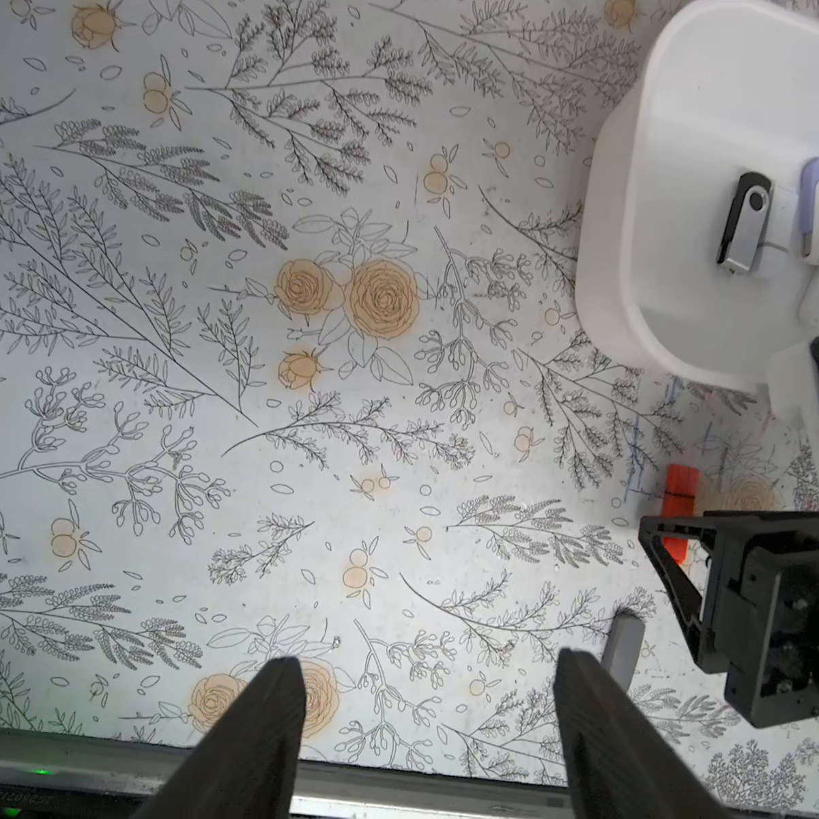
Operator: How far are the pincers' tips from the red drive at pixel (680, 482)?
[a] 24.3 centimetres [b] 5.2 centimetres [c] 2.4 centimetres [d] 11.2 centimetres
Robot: [a]
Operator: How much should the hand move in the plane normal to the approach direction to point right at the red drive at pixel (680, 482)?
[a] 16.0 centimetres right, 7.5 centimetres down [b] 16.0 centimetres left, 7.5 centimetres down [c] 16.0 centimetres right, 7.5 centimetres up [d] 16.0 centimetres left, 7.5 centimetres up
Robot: [a]
